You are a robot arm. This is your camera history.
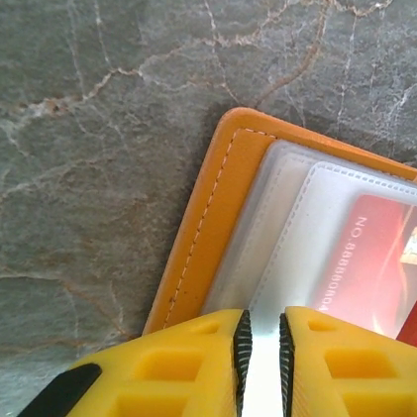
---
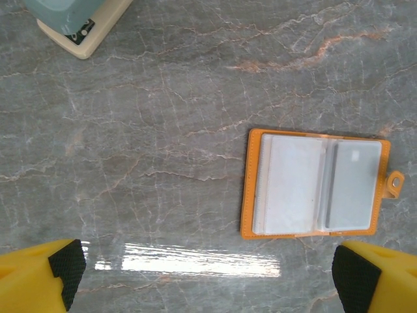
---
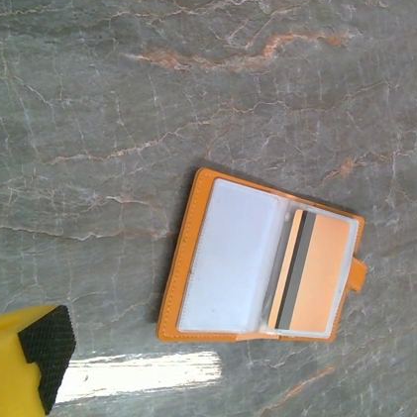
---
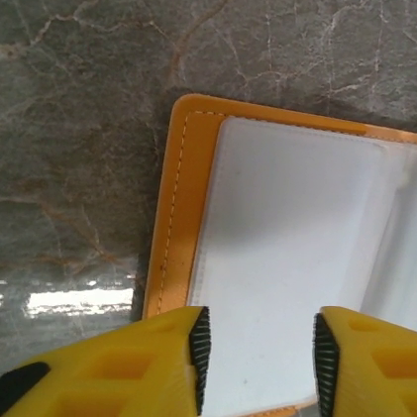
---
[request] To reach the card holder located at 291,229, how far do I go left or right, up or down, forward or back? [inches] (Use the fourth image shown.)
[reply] Right by 0.3 in, up by 0.4 in, forward by 1.1 in.
